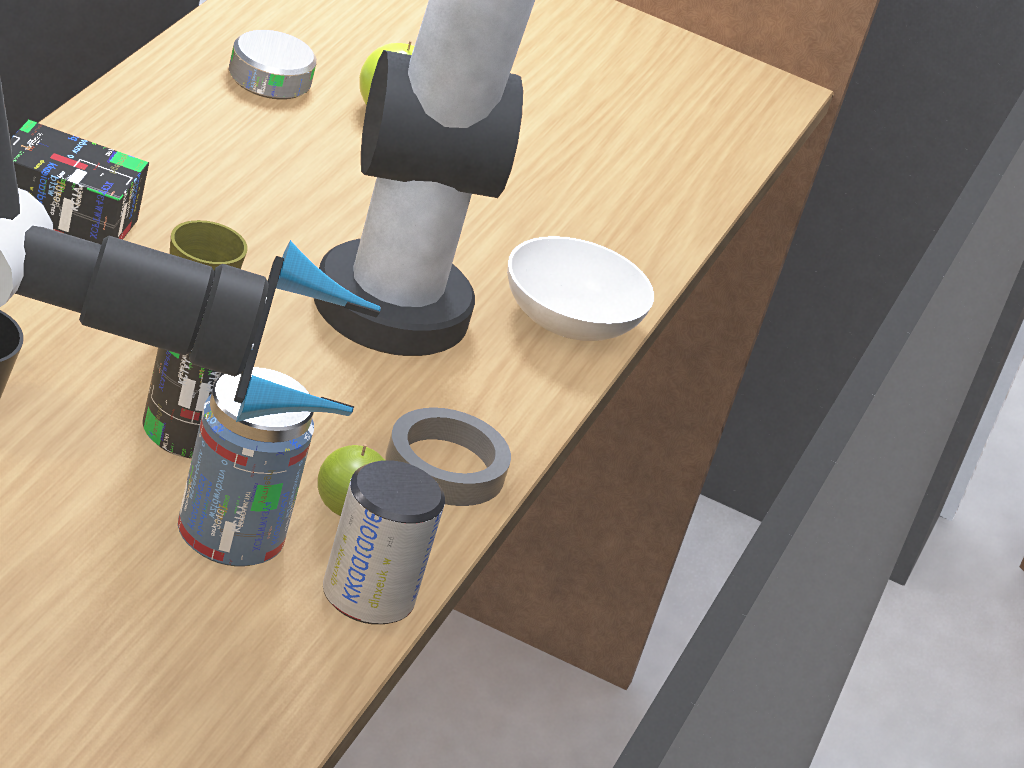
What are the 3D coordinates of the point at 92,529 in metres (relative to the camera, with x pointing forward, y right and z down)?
(2.129, -0.326, 0.113)

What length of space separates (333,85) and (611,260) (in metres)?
0.398

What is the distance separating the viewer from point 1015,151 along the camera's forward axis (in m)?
2.082

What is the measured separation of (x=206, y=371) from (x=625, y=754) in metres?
0.849

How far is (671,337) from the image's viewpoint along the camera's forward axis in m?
3.296

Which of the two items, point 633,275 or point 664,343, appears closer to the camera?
point 633,275

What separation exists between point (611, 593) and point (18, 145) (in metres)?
1.303

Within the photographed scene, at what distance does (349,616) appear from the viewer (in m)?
2.114

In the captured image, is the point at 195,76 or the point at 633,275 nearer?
the point at 633,275

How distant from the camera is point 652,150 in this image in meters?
2.853

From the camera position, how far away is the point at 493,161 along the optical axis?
91.95 inches

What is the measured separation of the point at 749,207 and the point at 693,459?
0.606m

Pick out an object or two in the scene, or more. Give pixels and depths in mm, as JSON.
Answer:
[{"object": "bowl", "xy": [578, 288], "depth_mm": 2580}]

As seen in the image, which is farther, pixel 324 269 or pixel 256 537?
pixel 324 269

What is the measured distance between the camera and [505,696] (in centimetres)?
349.7

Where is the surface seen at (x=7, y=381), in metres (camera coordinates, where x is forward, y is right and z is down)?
(2.191, -0.403, -0.002)

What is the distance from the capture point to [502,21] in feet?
7.338

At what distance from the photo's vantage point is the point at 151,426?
2226mm
